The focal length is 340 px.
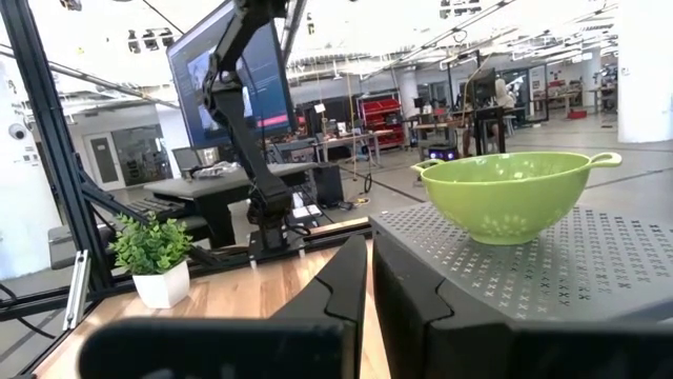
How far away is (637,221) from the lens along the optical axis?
32.7 cm

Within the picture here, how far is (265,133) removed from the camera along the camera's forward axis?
40.48 inches

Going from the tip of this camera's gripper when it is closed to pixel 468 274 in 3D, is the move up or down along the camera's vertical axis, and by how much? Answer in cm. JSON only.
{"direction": "down", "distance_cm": 5.0}

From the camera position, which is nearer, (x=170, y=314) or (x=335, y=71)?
(x=170, y=314)

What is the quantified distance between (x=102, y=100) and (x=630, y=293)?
216.67 inches

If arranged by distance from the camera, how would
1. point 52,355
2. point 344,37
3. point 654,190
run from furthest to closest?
point 344,37 → point 654,190 → point 52,355

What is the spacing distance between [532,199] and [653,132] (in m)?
6.429

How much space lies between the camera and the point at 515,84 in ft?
18.800

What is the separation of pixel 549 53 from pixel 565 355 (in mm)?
7108

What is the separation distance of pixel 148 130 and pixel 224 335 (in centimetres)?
541.2

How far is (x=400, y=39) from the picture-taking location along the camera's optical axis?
5330 millimetres

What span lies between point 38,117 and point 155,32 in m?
4.528

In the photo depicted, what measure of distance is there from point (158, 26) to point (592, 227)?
517.3 centimetres

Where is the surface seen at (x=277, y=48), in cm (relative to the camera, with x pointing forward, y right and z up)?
(94.3, -16.6, 39.2)

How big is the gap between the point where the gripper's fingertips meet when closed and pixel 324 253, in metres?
0.654

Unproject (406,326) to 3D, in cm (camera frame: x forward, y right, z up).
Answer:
(7.1, 1.4, -2.8)

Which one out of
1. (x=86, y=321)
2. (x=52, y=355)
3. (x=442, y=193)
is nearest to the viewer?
(x=442, y=193)

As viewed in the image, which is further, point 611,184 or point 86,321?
point 611,184

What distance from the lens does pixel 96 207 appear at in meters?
0.677

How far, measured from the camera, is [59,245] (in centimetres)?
86.6

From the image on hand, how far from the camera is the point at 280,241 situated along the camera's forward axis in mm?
766

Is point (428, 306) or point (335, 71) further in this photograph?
point (335, 71)

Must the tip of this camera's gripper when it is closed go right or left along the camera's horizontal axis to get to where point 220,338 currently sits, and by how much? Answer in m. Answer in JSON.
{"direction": "left", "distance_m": 0.023}

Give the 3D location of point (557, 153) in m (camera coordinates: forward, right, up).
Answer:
(0.356, 0.230, 0.040)

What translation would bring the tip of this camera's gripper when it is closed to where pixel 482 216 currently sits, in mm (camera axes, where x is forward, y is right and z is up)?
(187, 114, -3)

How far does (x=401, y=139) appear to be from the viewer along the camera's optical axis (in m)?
5.851

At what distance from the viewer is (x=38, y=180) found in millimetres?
3452
